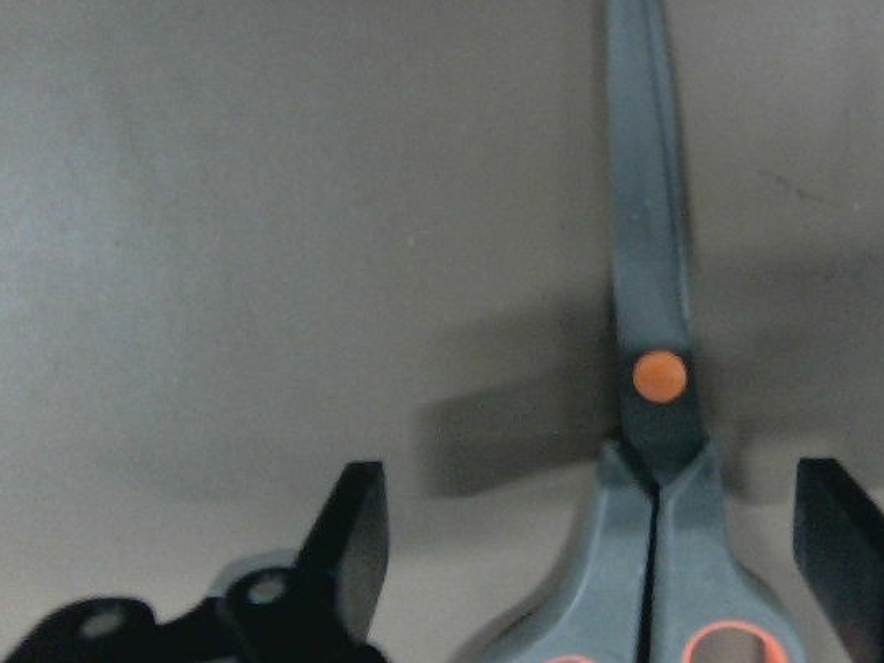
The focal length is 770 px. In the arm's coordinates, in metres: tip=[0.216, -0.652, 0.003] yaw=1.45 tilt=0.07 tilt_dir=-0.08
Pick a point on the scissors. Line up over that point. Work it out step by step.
Scissors: at (657, 583)
Where the gripper would land: (591, 478)
Error right in the image ≈ 0.014 m
Error up in the image ≈ -0.022 m
Image right, in the arm's axes = (cos(yaw), sin(yaw)) = (cos(1.45), sin(1.45)) = (0.121, 0.993)
Image up, in the arm's axes = (-sin(yaw), cos(yaw)) = (-0.993, 0.121)
Move = error right × image right + error up × image up = 0.014 × (0.121, 0.993) + (-0.022) × (-0.993, 0.121) = (0.024, 0.011) m
Target = tip + move = (0.216, -0.652) + (0.024, 0.011) = (0.240, -0.641) m
Length of the move = √(0.024² + 0.011²) = 0.026 m
Lined up before the move (within 0.02 m)? 0.026 ≥ 0.02, so no
